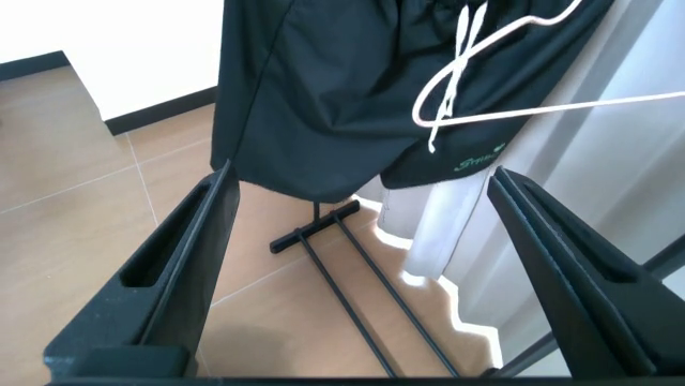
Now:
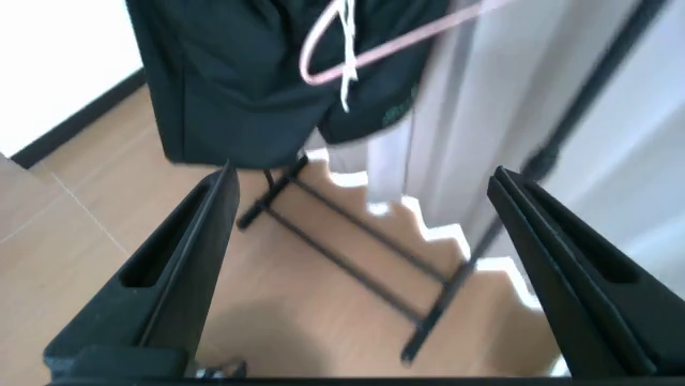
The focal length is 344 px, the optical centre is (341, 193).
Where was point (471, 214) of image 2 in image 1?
[513, 319]
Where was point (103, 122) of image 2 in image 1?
[189, 115]
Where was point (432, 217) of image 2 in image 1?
[470, 309]
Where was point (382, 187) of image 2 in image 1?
[424, 258]
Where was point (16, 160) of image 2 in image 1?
[108, 125]
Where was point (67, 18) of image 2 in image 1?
[197, 23]
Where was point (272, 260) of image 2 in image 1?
[291, 292]
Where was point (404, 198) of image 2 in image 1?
[442, 279]
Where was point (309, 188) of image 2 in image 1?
[351, 234]
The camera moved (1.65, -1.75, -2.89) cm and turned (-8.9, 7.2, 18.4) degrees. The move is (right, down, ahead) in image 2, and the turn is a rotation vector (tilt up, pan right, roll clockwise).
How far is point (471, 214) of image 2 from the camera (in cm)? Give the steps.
Match in image 1: (513, 319)
Lens distortion: small
With the camera's turn undone = (513, 319) rotated by (8.9, -7.2, -18.4) degrees = (478, 209)
Disparity in x = 478 - 471 = 7 px, too small to triangulate
Depth ≈ 112.4 cm
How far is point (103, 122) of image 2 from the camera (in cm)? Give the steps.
Match in image 1: (189, 115)
Lens distortion: small
With the camera's turn undone = (189, 115) rotated by (8.9, -7.2, -18.4) degrees = (99, 116)
Disparity in y = 116 - 122 = -6 px, too small to triangulate
Depth ≈ 166.6 cm
